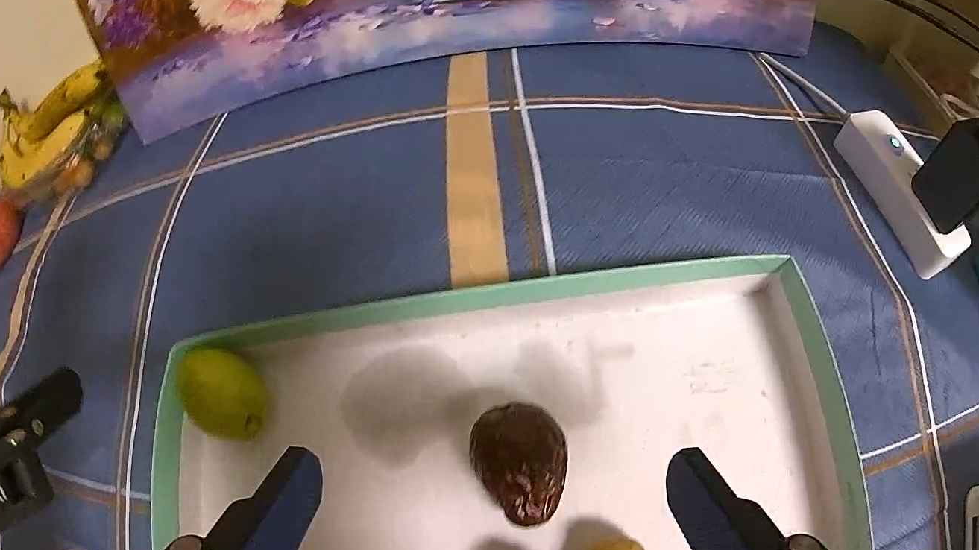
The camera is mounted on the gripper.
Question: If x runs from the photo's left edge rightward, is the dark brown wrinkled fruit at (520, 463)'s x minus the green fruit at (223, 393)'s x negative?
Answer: no

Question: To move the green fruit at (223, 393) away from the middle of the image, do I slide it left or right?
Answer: left

